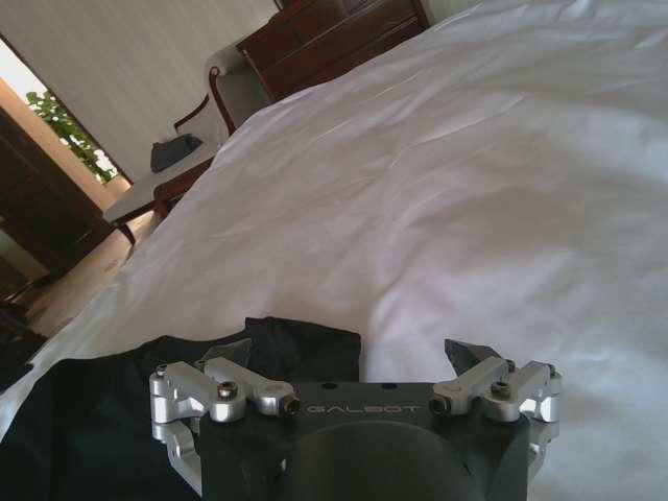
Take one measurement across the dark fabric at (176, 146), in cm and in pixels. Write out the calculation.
Physical size ≈ 43.8 cm
Edges: (152, 159), (196, 137)
Size in pixels = √((196 − 152)² + (159 − 137)²) = 49 px
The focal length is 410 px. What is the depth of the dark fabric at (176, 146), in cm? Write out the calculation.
Distance from the camera = focal length × physical size / size in pixels = 410 × 43.8 / 49 = 366.5 cm
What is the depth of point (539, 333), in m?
0.25
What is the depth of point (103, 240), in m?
4.60
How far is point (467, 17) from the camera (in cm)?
100.2
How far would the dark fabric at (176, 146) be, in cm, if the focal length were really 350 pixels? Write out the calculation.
Distance from the camera = focal length × physical size / size in pixels = 350 × 43.8 / 49 = 312.9 cm
